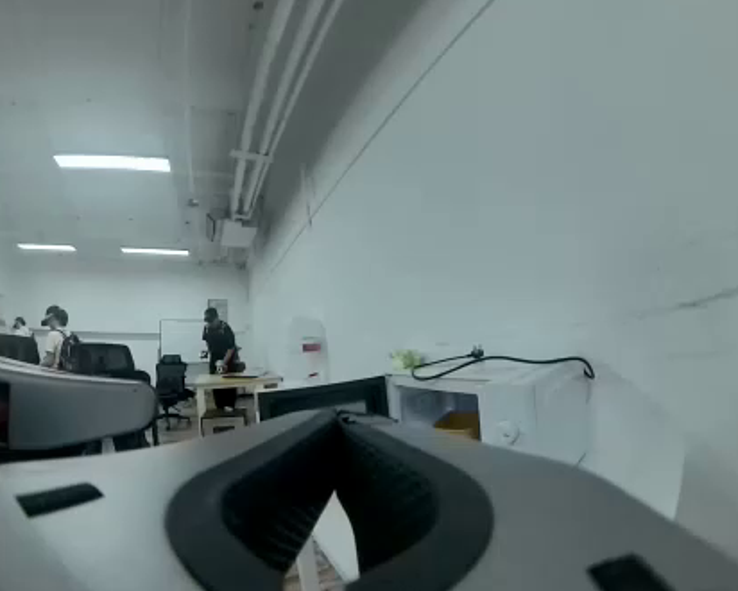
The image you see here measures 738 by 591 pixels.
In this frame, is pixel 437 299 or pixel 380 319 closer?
pixel 437 299

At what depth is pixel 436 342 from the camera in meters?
1.07

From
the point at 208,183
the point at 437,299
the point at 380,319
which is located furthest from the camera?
the point at 208,183

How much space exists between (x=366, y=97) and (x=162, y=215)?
14.039 ft

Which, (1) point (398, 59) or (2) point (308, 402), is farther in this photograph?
(1) point (398, 59)

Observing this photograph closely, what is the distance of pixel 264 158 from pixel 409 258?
6.258 ft

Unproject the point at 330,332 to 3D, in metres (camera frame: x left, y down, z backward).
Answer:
(0.282, 0.275, -1.985)

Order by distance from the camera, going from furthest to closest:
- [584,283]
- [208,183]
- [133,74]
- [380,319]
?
[208,183] → [133,74] → [380,319] → [584,283]

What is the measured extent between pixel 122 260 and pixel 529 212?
271.68 inches

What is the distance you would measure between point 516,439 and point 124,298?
6653 mm

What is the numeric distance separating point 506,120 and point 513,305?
23.19 inches

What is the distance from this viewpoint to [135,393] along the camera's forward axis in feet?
0.34

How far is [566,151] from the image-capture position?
600mm

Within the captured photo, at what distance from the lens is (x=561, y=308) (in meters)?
0.66

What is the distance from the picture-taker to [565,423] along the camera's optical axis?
1.720 ft

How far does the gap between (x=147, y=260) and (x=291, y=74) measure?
18.008ft

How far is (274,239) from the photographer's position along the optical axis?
3.43 metres

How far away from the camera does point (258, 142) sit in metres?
2.10

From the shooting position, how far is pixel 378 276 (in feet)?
4.66

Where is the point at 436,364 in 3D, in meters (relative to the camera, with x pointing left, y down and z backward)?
(-0.225, 0.230, -0.893)

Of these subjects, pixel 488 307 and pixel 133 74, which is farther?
pixel 133 74

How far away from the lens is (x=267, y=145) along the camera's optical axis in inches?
82.87

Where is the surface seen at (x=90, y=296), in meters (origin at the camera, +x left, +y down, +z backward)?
(5.828, 0.140, -4.004)
